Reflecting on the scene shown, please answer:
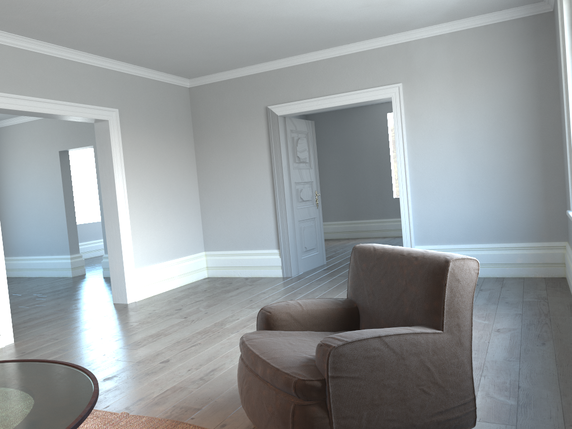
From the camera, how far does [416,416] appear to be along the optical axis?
1972 millimetres

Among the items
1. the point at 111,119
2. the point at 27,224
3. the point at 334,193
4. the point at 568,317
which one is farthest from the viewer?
the point at 334,193

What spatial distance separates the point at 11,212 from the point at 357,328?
8.10 m

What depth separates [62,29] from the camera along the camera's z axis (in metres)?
4.46

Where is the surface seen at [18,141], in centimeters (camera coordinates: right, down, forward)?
(-461, -121, 852)

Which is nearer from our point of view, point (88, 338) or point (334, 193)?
point (88, 338)

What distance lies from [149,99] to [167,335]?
3.23 metres

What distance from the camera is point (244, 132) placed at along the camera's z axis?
654 cm

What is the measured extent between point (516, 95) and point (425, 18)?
4.01 feet

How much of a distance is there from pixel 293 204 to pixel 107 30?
3036 mm

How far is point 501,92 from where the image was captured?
5.15 m

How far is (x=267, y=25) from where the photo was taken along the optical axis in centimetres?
485

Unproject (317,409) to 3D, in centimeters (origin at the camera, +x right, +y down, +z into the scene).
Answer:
(11, 73, 182)

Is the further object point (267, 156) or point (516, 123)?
point (267, 156)

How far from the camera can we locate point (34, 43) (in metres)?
4.67

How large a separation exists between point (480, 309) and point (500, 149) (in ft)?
6.37

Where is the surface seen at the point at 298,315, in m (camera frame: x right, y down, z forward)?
(0.06, 0.52, 2.47)

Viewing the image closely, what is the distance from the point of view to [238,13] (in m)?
4.45

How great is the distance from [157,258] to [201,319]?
1.76 meters

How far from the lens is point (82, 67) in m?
5.24

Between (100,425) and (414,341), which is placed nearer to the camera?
(414,341)

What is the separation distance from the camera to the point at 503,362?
2.93m

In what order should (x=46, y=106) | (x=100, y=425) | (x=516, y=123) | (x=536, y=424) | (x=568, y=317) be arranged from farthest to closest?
(x=516, y=123) > (x=46, y=106) > (x=568, y=317) > (x=100, y=425) > (x=536, y=424)
